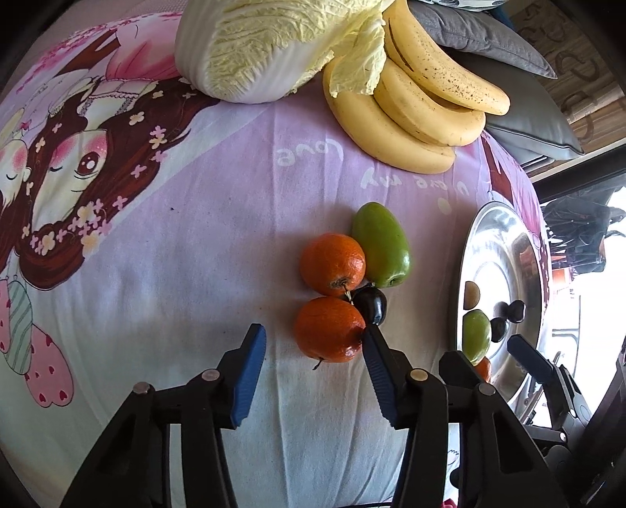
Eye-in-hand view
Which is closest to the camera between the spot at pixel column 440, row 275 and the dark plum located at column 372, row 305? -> the dark plum located at column 372, row 305
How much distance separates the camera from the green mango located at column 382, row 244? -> roughly 6in
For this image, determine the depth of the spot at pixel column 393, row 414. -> roughly 3in
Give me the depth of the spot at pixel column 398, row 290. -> roughly 7in
